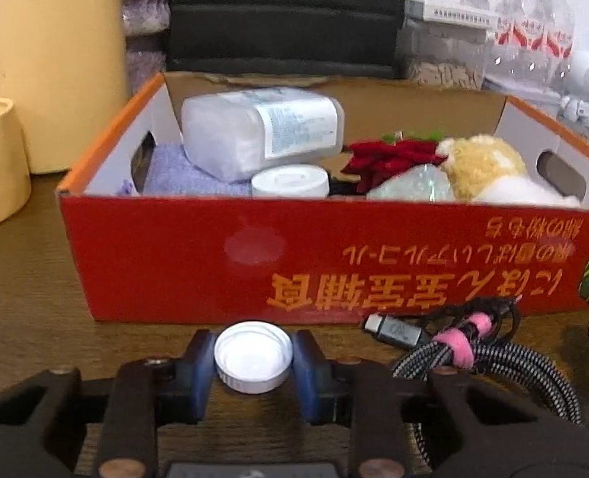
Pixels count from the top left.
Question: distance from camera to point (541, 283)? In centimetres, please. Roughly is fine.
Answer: 21

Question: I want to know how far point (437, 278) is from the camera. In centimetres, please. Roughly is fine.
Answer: 20

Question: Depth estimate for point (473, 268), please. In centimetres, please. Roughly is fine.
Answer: 19

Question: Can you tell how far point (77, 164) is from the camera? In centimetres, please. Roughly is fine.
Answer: 18

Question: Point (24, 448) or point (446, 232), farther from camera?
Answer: point (446, 232)

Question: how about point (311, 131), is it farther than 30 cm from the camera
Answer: no

